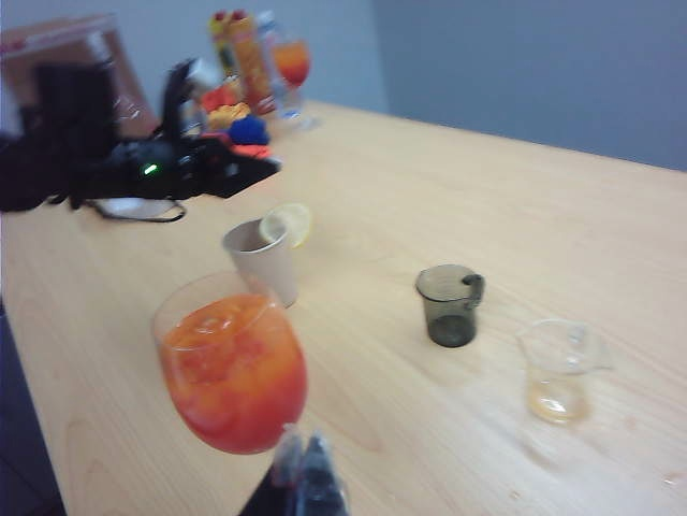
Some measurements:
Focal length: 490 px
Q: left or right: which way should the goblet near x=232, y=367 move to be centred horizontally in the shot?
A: Right.
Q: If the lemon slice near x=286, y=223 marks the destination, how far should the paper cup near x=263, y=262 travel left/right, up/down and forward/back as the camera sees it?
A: Right: 2.1cm, then up: 4.4cm, then forward: 2.6cm.
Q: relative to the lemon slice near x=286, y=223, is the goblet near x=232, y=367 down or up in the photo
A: Down.
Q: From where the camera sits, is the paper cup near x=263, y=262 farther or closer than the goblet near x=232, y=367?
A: Farther.
